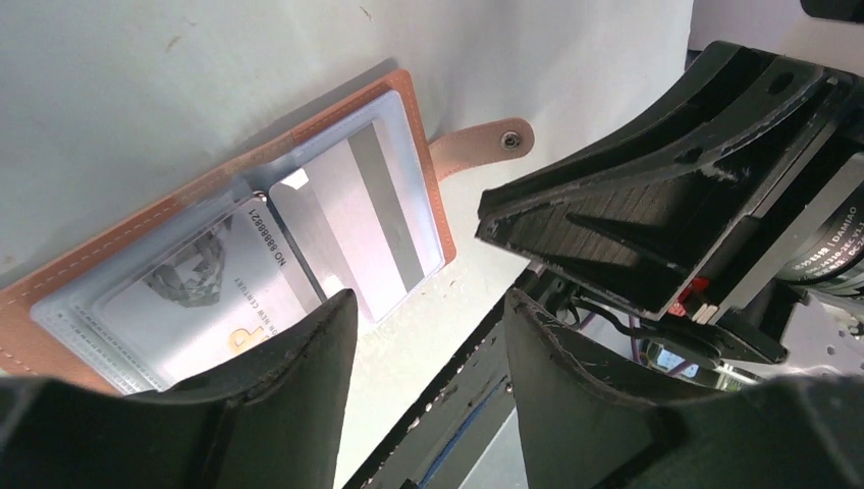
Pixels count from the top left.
Say whether the card holder at <37, 356> is less than 3 inches from the pincer tips. Reply YES or NO. -> NO
